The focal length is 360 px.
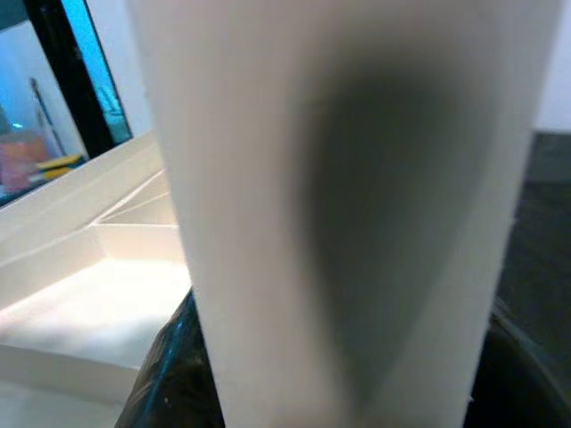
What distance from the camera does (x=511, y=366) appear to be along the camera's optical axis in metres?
0.062

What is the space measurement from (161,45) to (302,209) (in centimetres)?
2.3

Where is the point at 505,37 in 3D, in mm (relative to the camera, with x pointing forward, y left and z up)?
(42, -25, 20)

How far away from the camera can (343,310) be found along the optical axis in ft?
0.162

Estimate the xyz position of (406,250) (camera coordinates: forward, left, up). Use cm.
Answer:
(4.7, -1.6, -0.5)

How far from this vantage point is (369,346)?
0.052 meters

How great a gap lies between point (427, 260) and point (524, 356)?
1.21 inches

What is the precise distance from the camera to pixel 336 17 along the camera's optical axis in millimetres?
36

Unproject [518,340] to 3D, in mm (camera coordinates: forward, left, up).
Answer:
(63, -41, -23)

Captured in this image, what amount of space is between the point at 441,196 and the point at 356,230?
0.011 metres

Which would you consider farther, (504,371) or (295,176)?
(504,371)

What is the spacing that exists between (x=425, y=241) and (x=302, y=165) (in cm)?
2.0

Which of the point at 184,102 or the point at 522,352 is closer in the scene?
the point at 184,102

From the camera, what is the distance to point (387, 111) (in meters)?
0.040

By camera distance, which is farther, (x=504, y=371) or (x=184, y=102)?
(x=504, y=371)

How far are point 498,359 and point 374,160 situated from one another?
0.047 m

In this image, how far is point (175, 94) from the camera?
0.131 ft

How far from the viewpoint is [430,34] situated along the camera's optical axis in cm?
3.7

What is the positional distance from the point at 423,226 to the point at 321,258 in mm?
14

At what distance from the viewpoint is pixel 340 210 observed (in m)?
0.044

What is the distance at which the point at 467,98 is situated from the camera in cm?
4.1
